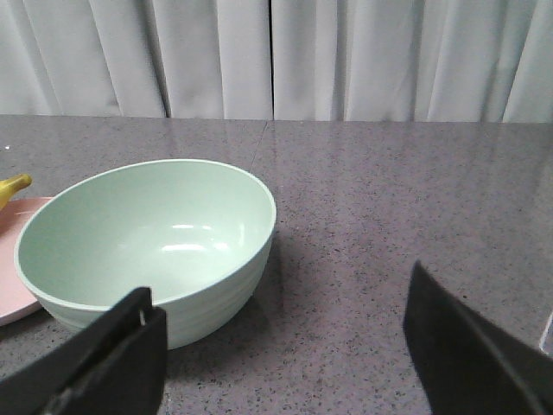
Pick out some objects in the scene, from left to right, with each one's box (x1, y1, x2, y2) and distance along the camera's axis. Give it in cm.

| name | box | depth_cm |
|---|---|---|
| white curtain | [0, 0, 553, 122] | 70.3 |
| light green bowl | [15, 160, 276, 348] | 43.3 |

